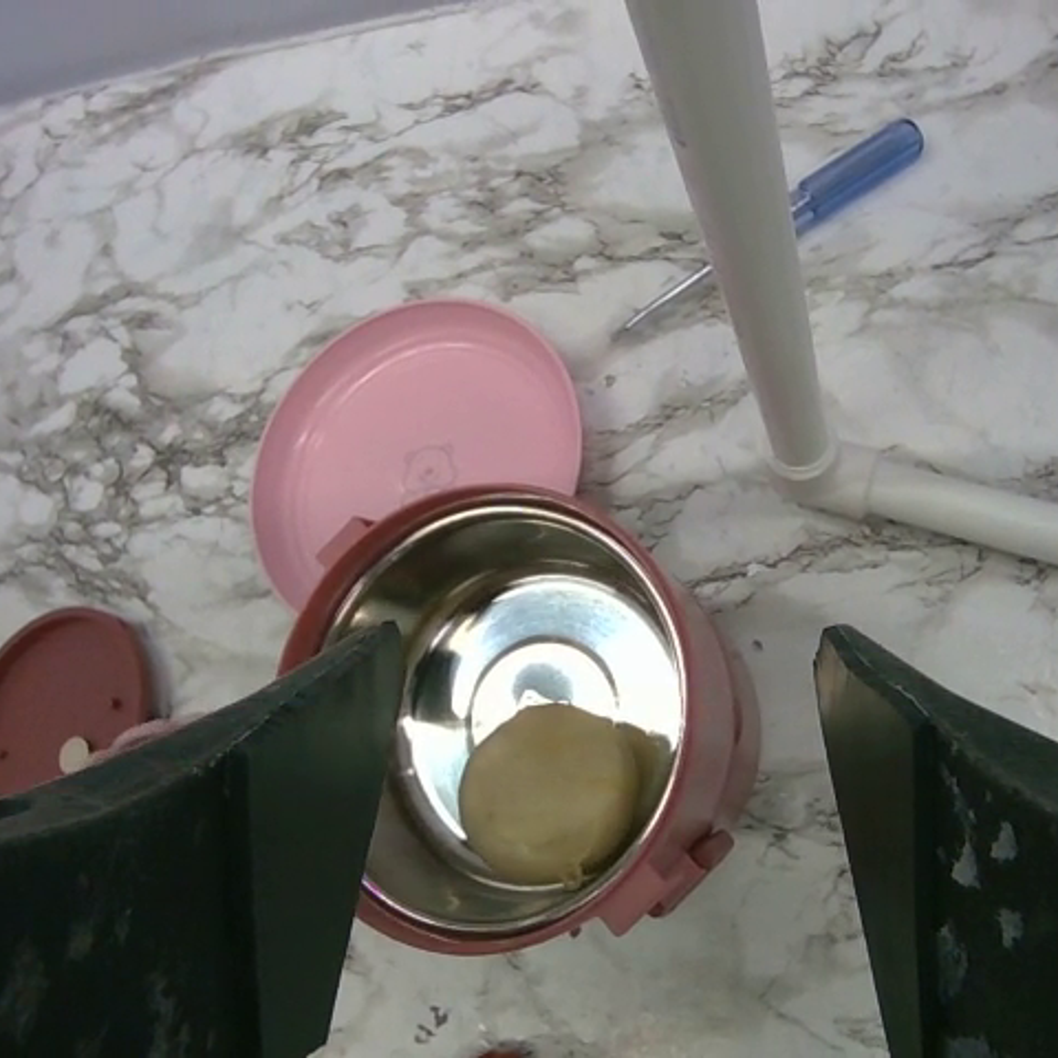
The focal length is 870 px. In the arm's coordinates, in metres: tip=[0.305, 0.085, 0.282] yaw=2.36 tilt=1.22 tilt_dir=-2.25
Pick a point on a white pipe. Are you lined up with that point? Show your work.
White pipe: pixel (704, 45)
Where the gripper would land if lowered vertically: (793, 764)
Gap right in the picture ≈ 0.024 m, after correcting for the viewing angle (in raw pixels, the point is left of the landing spot)
Gap up in the picture ≈ 0.117 m
Picture right, in the arm's axes = (cos(yaw), sin(yaw)) = (cos(2.36), sin(2.36)) = (-0.710, 0.704)
Picture up, in the arm's axes = (-sin(yaw), cos(yaw)) = (-0.704, -0.710)
Move = gap right · picture right + gap up · picture up = 0.024 · (-0.710, 0.704) + 0.117 · (-0.704, -0.710) = (-0.099, -0.066) m
New position = tip + move = (0.305, 0.085) + (-0.099, -0.066) = (0.206, 0.019) m
Distance to move = √((-0.099)² + (-0.066)²) = 0.119 m
Lined up (within 0.02 m)? 0.119 ≥ 0.02, so no
